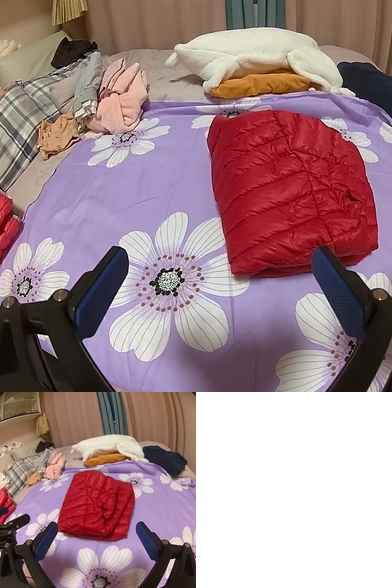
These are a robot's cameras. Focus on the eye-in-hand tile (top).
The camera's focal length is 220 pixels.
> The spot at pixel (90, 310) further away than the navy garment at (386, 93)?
no
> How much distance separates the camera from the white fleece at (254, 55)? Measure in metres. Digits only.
0.517
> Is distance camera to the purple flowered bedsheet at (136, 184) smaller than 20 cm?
no
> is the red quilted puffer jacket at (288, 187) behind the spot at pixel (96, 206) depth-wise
no
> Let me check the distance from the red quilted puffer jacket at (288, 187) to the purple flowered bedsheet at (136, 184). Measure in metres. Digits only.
0.320
